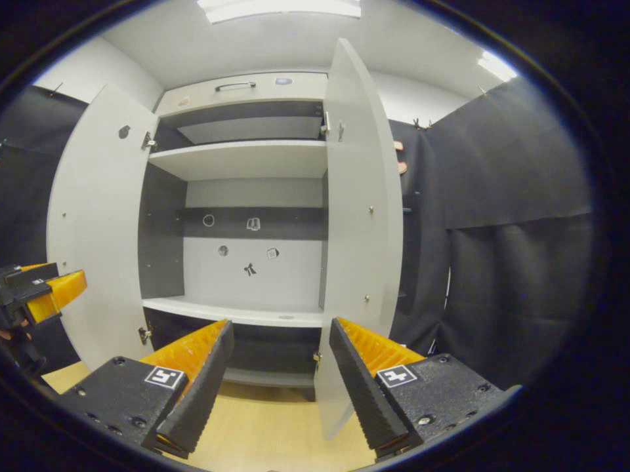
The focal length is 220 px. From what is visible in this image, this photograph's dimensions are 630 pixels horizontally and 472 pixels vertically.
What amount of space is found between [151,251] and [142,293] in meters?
0.143

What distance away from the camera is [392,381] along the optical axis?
6.5 centimetres

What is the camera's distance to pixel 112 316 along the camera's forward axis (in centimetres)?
26.9

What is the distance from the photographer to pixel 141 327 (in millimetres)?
363

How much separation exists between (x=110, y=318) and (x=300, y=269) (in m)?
0.615

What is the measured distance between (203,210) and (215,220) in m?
0.066

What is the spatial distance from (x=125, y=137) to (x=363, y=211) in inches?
20.82

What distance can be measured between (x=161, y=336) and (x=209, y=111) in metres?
0.781

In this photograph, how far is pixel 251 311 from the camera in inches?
20.78

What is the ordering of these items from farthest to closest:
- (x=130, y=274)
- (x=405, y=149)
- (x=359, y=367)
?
(x=405, y=149) > (x=130, y=274) > (x=359, y=367)

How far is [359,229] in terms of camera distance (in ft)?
0.838

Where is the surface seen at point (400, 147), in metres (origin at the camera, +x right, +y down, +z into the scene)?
(0.520, -0.573, 1.059)

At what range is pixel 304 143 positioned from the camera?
44.8 centimetres

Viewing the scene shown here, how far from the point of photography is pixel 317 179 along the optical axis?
735 millimetres

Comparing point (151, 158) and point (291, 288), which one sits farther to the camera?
point (291, 288)

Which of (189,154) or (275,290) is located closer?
(189,154)

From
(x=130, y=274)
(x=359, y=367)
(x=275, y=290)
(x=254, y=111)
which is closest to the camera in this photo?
(x=359, y=367)

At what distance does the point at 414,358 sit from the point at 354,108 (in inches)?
12.09

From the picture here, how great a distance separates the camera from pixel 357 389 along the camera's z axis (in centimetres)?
7.7

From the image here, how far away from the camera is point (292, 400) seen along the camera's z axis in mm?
490

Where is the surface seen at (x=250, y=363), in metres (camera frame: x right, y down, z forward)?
(-0.188, 0.468, 0.538)

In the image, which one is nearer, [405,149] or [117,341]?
[117,341]

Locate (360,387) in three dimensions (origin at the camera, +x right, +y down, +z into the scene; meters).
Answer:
(0.027, 0.081, 0.075)
